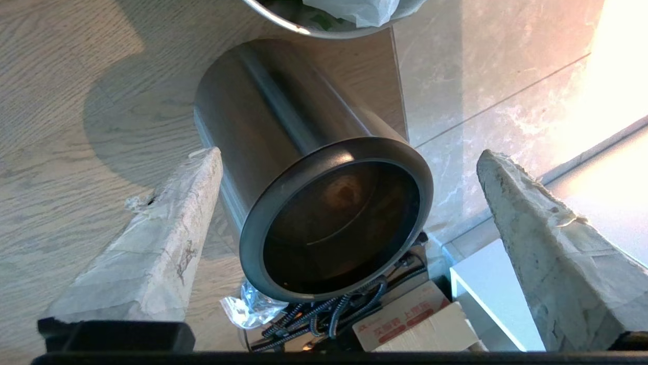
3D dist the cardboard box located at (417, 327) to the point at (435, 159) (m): 0.501
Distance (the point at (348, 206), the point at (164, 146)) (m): 0.326
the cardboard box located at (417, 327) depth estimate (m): 0.967
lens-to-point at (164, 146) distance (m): 0.536
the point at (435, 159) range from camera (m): 0.798
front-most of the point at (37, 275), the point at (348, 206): point at (348, 206)
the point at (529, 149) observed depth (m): 0.941
